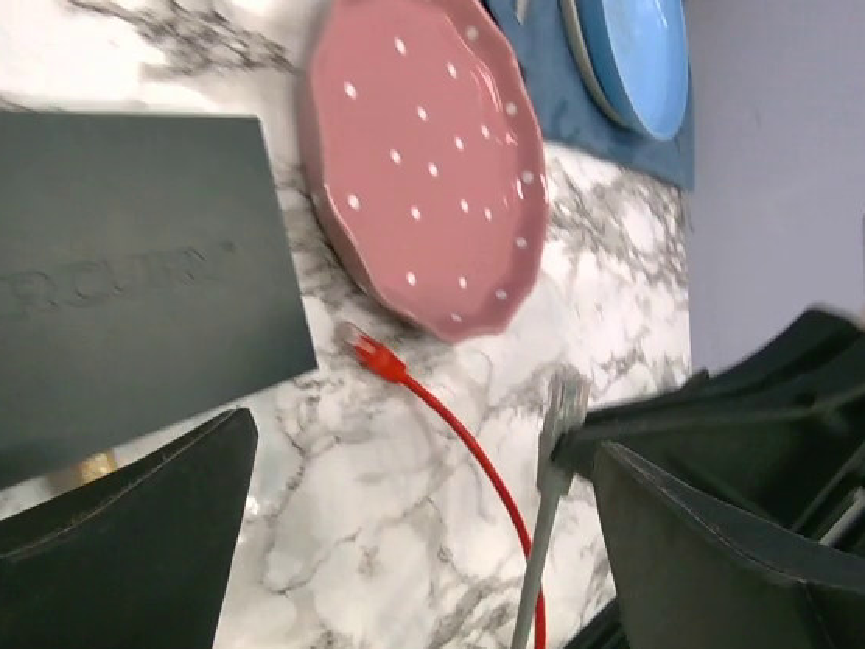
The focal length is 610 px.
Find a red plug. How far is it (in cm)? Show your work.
Pixel: (372, 354)
Endpoints: (336, 330), (406, 376)
Apparent span = sqrt((406 - 336)^2 + (376 - 330)^2) = 84 px
True span ≈ 4.3 cm
Depth = focal length * true span / apparent span = 610 * 4.3 / 84 = 31.2 cm
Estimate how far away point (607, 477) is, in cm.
13.8
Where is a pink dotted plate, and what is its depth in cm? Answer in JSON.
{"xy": [420, 140], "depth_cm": 32.3}
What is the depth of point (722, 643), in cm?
8.1
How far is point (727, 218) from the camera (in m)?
0.702
